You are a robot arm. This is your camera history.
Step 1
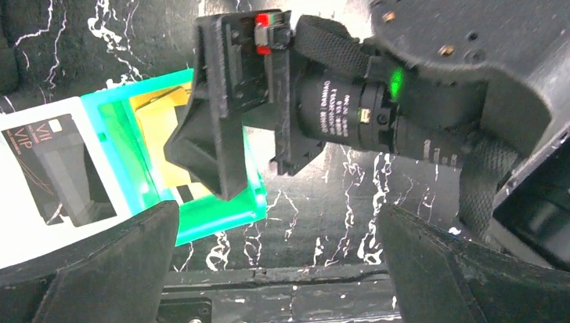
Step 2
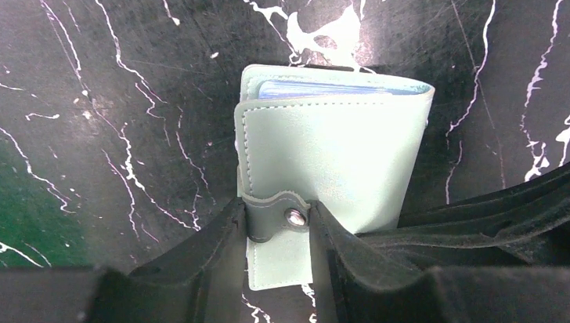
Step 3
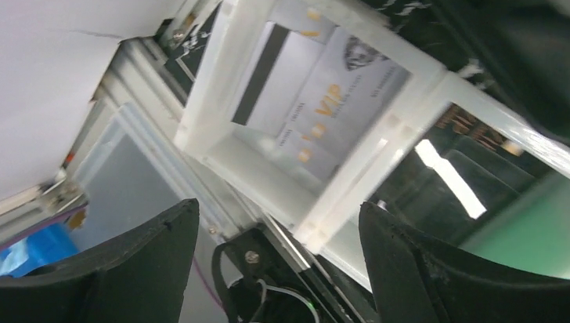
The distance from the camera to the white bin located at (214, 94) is 23.4 cm.
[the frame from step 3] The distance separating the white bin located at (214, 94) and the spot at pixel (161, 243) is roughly 14.8 cm.
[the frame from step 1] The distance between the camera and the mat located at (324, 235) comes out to 45.1 cm.
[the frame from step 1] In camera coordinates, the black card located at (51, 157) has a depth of 34.5 cm.
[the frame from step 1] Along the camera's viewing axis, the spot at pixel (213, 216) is 36.8 cm out.
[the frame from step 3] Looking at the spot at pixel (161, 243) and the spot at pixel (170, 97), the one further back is the spot at pixel (170, 97).
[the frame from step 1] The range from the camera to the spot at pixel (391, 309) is 52.0 cm.
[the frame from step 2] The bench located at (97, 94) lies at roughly 13.4 cm from the camera.
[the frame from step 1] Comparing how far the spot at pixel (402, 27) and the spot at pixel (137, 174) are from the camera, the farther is the spot at pixel (137, 174).
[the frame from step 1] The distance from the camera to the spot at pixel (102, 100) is 26.8 cm.
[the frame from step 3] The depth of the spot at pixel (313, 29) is 23.5 cm.
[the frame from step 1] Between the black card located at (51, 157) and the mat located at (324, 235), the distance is 33.0 cm.
